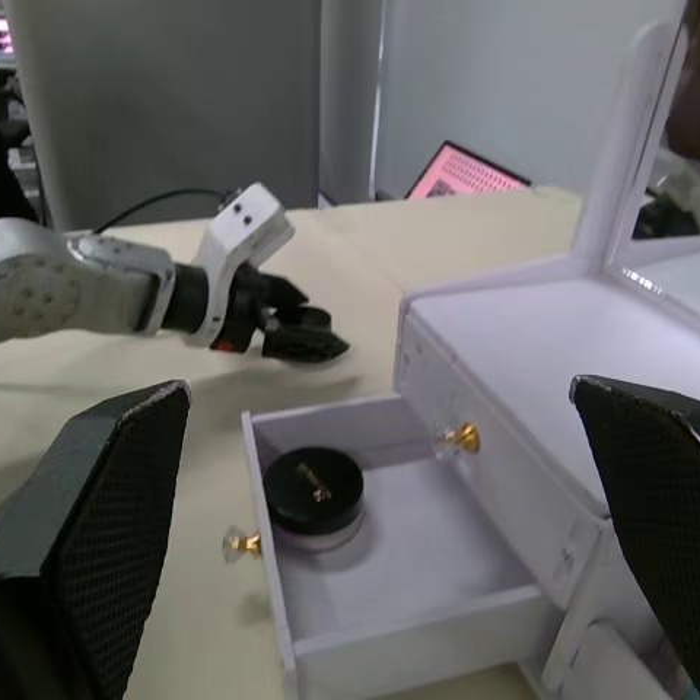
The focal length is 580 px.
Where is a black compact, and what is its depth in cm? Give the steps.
Location: (312, 487)
Endpoints: (313, 448), (313, 550)
Size in the image = 550 - 448 = 102 px
Real size ≈ 5.3 cm
Distance = focal length × real size / size in the image = 580 × 5.3 / 102 = 30.1 cm
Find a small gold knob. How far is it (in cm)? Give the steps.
Location: (465, 438)
Endpoints: (441, 438), (479, 438)
Size in the image = 479 - 441 = 38 px
Real size ≈ 1.6 cm
Distance = focal length × real size / size in the image = 580 × 1.6 / 38 = 24.4 cm
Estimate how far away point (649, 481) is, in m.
0.081
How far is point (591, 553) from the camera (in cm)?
19.2
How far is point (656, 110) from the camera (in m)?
0.285
